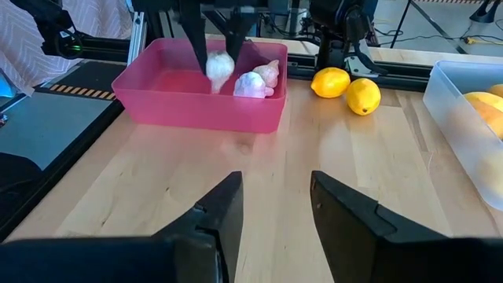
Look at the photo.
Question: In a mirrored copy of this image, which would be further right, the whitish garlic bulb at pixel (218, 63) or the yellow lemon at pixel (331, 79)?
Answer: the whitish garlic bulb

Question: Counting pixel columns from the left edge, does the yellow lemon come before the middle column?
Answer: no

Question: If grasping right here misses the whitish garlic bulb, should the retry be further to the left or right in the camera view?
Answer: left

